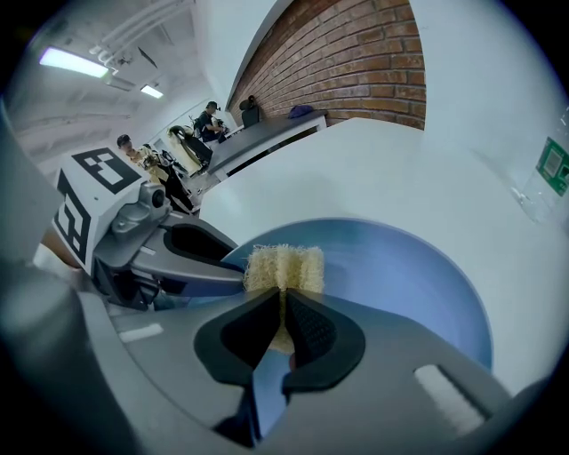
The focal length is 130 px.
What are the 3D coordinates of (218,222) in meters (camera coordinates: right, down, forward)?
(-0.132, 0.005, 0.246)

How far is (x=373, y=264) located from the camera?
99 millimetres

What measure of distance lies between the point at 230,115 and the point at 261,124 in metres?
3.194

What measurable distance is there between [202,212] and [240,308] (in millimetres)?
300

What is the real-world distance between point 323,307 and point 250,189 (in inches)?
10.27

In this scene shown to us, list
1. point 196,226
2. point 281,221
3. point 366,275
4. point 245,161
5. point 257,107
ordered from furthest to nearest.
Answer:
point 257,107 > point 245,161 > point 281,221 > point 196,226 > point 366,275

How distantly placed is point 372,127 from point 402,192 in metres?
0.289

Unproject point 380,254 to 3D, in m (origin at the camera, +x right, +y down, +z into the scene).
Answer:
(0.079, 0.029, 0.096)

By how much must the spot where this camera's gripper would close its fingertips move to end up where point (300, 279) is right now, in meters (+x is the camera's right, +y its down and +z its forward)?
(0.020, 0.000, 0.007)

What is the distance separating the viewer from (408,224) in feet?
0.402

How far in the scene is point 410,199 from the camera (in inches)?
5.45

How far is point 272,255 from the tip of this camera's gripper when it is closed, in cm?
2.6

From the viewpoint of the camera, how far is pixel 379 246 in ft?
0.318

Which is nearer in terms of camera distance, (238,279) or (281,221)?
(238,279)

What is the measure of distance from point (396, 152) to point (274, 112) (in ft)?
4.867

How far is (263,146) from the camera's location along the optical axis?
0.670m

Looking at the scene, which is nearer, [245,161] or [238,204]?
[238,204]

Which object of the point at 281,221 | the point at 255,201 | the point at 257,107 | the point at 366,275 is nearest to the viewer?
the point at 366,275

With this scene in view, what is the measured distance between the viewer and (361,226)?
0.334 feet

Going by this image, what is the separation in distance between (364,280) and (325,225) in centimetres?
5.9

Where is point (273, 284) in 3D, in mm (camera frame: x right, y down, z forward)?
(-11, 59, 114)

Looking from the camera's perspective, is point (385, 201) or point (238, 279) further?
point (385, 201)

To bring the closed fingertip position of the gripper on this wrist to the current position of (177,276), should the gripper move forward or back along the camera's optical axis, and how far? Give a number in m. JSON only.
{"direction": "back", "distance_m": 0.030}

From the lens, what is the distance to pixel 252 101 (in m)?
1.413

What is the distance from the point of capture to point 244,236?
19.8 centimetres

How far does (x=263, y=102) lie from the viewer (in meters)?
1.258

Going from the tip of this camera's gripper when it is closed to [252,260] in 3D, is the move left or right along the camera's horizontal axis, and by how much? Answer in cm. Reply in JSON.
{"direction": "left", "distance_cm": 2.5}
